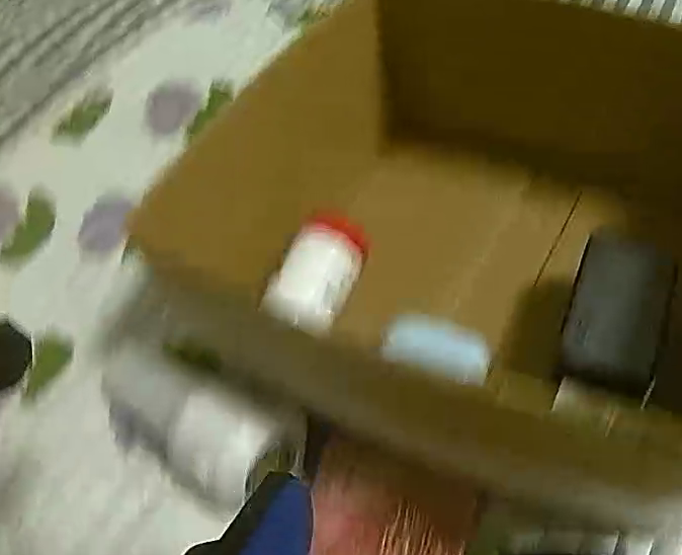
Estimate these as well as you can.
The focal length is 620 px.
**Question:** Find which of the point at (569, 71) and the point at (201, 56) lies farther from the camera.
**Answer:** the point at (201, 56)

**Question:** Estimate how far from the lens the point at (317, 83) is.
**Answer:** 0.295 m

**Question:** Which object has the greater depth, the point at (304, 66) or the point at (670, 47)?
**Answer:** the point at (304, 66)

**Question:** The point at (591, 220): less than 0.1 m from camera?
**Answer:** no

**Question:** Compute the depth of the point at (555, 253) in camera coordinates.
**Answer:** 0.297 m

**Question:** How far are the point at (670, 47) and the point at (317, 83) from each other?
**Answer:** 0.165 m

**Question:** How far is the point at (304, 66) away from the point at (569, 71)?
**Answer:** 0.127 m

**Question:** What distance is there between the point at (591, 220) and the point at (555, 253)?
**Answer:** 0.030 m

